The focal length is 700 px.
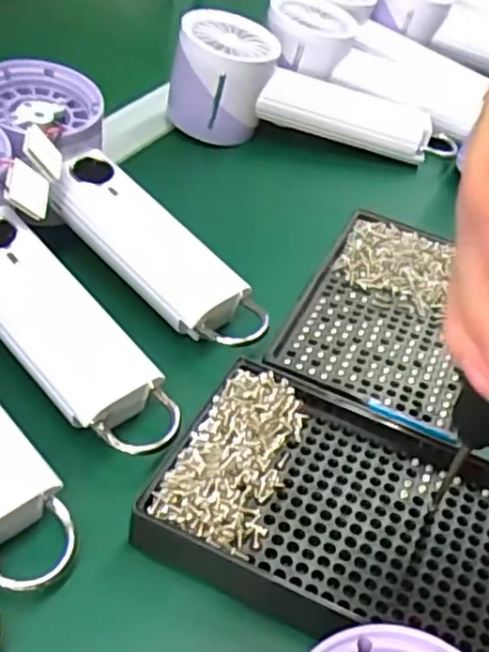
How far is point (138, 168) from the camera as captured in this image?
45.6 centimetres

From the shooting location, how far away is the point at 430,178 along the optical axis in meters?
0.47

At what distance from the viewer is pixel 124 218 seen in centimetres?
34.1

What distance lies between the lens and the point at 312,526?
25.0 cm

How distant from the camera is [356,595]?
0.764 feet

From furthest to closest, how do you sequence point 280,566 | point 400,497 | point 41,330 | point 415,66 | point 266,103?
point 415,66, point 266,103, point 41,330, point 400,497, point 280,566

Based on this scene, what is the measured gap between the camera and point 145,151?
452mm

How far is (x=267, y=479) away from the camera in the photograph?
0.26 meters

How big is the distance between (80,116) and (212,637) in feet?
0.87

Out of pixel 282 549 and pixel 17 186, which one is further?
pixel 17 186

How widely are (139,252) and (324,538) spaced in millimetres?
159

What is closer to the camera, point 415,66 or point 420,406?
point 420,406

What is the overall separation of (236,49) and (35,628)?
13.73 inches

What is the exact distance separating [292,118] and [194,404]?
0.23 m

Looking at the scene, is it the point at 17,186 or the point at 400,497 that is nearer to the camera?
the point at 400,497

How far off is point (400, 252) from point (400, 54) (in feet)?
0.72

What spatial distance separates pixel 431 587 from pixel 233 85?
1.029 ft

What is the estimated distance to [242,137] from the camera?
457 mm

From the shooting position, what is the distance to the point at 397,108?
0.47 m

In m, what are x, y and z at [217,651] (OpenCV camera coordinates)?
(-0.009, 0.109, 0.229)

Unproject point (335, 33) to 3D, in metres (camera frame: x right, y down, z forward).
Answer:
(0.060, -0.193, 0.471)

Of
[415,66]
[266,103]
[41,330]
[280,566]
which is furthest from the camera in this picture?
[415,66]

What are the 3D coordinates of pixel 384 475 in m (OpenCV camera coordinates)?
(0.055, 0.059, 0.271)
